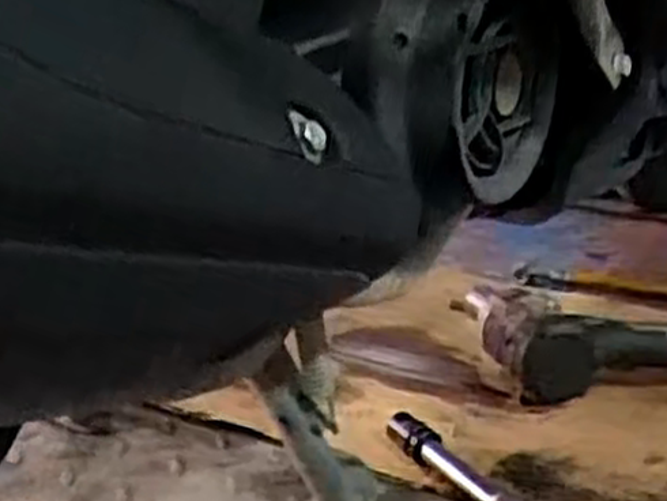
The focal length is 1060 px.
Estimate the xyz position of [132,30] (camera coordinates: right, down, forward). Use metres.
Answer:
(-0.052, -0.057, 0.283)

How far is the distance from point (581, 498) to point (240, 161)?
449 mm

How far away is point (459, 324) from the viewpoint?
0.974 metres

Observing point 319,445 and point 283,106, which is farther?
point 319,445

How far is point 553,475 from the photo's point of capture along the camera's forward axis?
2.264ft

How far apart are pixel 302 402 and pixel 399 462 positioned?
12.0 centimetres

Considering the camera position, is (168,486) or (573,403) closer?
(168,486)

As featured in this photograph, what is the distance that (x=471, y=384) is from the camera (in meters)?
0.837

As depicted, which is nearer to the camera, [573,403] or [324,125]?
[324,125]

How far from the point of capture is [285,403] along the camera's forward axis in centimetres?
60.4

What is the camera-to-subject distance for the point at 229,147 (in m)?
0.279

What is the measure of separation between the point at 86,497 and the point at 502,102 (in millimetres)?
353

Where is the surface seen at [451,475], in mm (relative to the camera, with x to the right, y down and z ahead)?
(74, 142, 665)

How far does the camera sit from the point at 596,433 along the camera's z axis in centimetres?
73.7

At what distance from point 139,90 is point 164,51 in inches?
1.22

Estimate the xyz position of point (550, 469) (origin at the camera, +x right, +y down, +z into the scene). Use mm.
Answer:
(144, 145, 696)

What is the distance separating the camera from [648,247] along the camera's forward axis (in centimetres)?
135.5

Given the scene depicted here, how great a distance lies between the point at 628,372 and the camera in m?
0.825

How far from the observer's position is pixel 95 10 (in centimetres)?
27.1

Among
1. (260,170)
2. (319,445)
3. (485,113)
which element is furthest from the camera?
(319,445)

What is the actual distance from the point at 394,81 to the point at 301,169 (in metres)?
0.156

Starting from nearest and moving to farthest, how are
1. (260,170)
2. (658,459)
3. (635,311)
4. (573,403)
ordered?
(260,170)
(658,459)
(573,403)
(635,311)

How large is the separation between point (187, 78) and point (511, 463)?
18.91 inches
